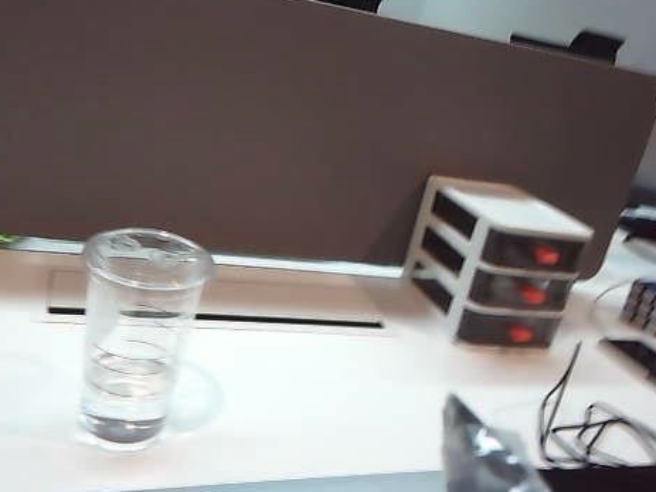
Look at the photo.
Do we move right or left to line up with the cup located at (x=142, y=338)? left
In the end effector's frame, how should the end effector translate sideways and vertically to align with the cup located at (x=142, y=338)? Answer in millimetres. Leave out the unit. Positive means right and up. -80, -240
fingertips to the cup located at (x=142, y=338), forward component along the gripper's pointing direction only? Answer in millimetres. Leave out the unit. 266
